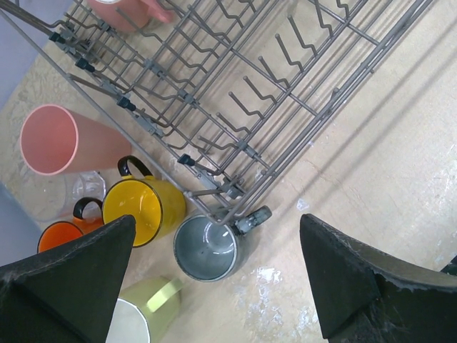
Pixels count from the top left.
Seen from the camera, to align the gripper with the pink cup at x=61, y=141, should I move the gripper right or left?
Answer: left
Is the pink cup closest to the right or left edge of the photo?
Answer: left
With the camera's leftward direction counted as positive, is the sideways correction the gripper needs to line up with the yellow mug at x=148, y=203 negative or positive?
Answer: positive
If the gripper's shell got scuffed by the yellow mug, which side, left or right in the camera's view, would the scuff most likely be on?
Answer: left
